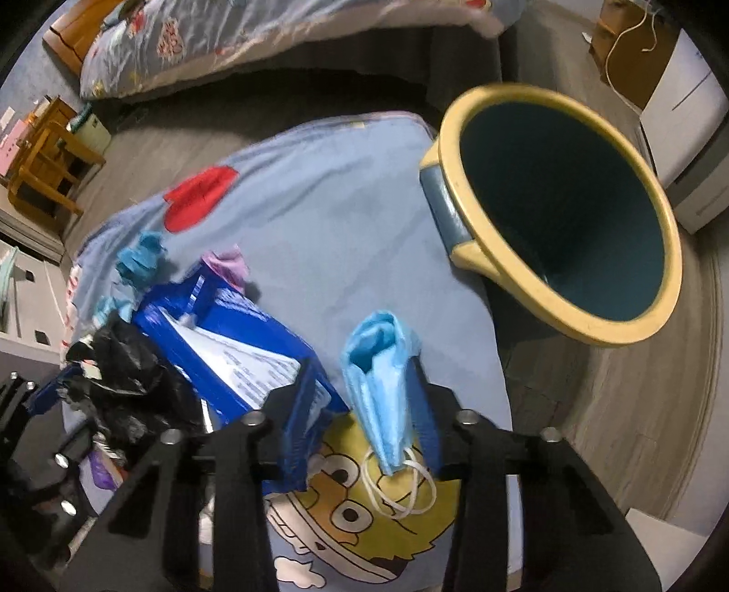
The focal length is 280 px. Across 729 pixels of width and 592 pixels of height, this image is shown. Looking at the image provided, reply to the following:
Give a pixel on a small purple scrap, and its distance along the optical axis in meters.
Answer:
(228, 269), 0.175 meters

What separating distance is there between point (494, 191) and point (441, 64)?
20.9 cm

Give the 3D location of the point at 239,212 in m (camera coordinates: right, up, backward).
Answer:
(-0.104, 0.073, -0.217)

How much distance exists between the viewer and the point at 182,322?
14.5 centimetres

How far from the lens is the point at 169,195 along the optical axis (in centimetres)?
22.6

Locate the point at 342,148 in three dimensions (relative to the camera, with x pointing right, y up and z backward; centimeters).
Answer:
(-1.6, 12.8, -21.5)

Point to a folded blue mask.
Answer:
(382, 378)

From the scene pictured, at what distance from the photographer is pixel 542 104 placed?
0.193 meters

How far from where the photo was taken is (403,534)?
0.450ft

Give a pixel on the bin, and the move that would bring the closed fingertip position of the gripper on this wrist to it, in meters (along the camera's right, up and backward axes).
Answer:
[592,328], offset (0.142, 0.018, 0.001)

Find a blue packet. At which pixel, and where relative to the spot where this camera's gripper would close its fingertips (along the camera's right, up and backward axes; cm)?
[246,346], offset (-6.3, 1.0, -1.3)

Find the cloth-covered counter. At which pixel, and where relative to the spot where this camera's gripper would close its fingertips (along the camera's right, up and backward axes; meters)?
[346, 219], offset (-0.012, 0.094, -0.070)

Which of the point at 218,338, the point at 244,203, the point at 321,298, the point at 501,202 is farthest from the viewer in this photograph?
the point at 501,202

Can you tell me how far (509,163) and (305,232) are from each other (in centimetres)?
26.3

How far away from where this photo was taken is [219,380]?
11.8 cm

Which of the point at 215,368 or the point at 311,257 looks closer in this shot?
the point at 215,368

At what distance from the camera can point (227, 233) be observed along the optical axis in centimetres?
21.6

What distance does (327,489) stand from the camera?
0.154 metres

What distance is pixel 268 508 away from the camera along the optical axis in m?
0.153

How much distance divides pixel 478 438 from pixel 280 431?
0.186 feet

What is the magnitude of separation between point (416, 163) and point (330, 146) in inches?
3.04

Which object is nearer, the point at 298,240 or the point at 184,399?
the point at 184,399
